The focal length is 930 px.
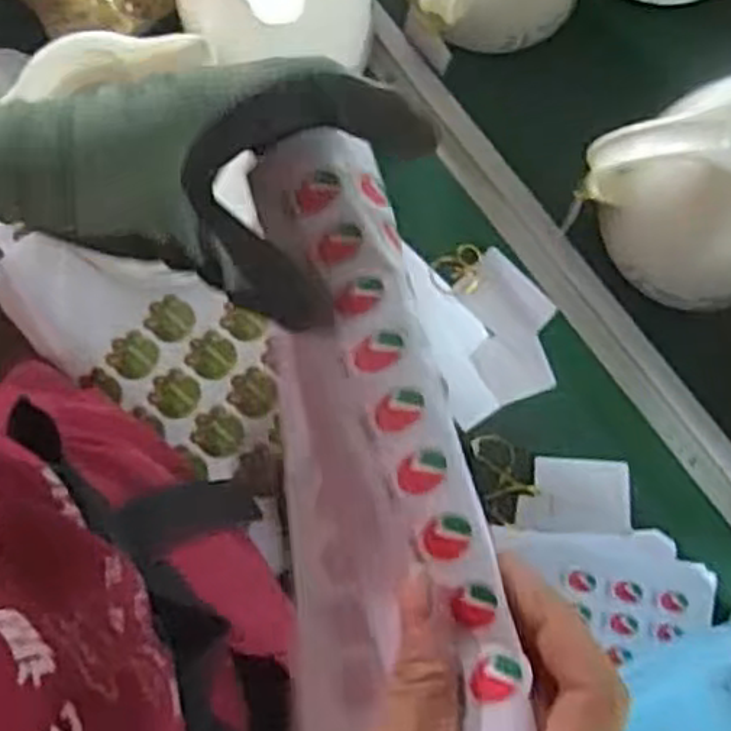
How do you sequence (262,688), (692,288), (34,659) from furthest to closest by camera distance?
(692,288), (262,688), (34,659)

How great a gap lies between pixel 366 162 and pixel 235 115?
60 mm

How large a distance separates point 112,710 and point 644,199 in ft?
1.46

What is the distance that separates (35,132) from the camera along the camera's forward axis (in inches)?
12.64

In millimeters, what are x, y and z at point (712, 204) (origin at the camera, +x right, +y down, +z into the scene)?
(216, -100, 562)

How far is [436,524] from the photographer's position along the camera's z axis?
31.7 centimetres

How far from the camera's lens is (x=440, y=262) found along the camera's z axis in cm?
71.8

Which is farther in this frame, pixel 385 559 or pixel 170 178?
pixel 385 559

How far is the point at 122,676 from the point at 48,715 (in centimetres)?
5.6

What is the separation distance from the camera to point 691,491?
701 mm

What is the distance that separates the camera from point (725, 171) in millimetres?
529

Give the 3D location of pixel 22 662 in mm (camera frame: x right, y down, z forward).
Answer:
(-102, 86, 294)

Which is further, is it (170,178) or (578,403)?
(578,403)

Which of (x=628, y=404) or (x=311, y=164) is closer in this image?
(x=311, y=164)

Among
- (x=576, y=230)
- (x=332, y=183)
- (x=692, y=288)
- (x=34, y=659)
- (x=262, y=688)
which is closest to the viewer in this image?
(x=34, y=659)

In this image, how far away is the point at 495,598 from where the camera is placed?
306mm

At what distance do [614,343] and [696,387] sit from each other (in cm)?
7.6

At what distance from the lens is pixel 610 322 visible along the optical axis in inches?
28.17

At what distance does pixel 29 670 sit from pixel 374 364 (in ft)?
0.47

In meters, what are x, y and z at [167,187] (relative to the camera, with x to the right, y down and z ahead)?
(-0.070, -0.063, 0.322)

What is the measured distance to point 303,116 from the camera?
0.33m

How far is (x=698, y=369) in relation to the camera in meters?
0.73

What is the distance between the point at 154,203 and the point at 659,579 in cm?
51.1
